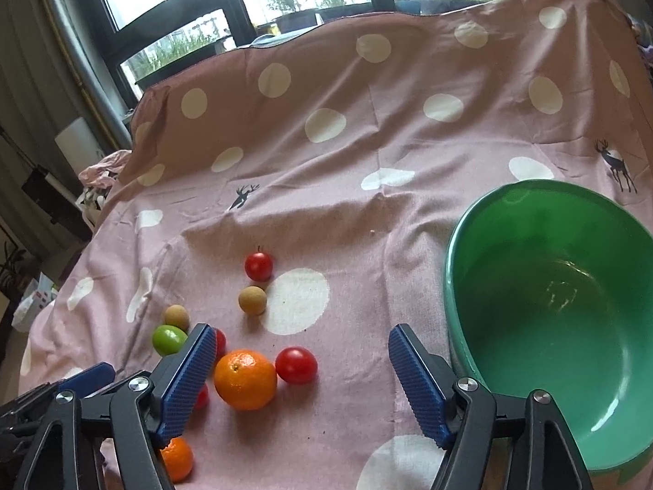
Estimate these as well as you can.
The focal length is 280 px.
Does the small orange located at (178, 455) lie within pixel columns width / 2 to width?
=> no
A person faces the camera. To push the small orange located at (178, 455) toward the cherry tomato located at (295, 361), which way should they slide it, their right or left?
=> left
